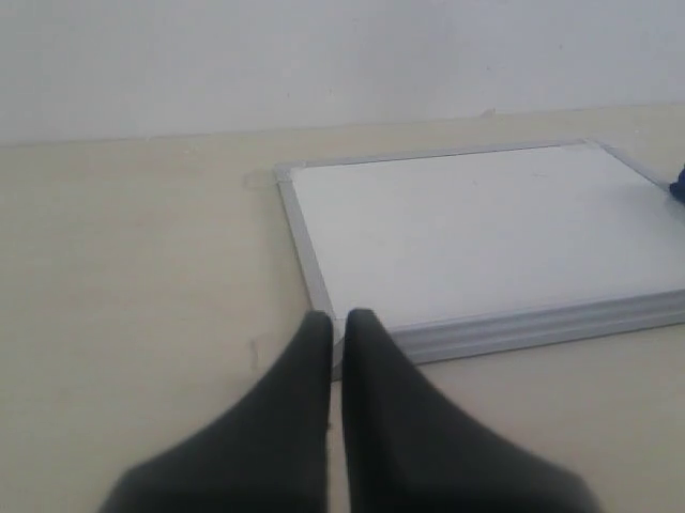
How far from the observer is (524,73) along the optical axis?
69.6 cm

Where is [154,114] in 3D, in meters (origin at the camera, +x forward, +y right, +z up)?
(0.633, -0.222, 0.141)

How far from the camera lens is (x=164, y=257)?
450 millimetres

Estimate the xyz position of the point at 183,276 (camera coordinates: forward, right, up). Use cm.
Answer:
(42.9, -12.7, -3.5)

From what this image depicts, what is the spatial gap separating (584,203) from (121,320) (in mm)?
435

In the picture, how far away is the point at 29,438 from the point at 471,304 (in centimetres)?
30.0

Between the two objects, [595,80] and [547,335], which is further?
[595,80]

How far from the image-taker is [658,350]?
36.4 centimetres

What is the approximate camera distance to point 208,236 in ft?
1.56

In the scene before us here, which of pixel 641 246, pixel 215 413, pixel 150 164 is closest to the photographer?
pixel 215 413

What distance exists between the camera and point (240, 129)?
666 millimetres

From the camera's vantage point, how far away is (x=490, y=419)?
316 mm

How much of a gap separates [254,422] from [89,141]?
650 mm

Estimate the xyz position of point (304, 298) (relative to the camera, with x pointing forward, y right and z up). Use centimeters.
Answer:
(40.6, -2.8, -5.1)

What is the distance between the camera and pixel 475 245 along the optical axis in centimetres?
46.3

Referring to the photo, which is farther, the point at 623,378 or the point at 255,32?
the point at 255,32

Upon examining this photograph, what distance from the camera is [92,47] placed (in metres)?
0.57

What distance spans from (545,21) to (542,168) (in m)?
0.20

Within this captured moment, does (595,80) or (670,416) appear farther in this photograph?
(595,80)

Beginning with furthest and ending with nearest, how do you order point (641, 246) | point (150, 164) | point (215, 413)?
point (150, 164), point (641, 246), point (215, 413)

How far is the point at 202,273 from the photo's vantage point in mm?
431

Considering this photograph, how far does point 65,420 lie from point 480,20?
0.59 metres

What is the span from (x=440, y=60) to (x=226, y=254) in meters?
0.39
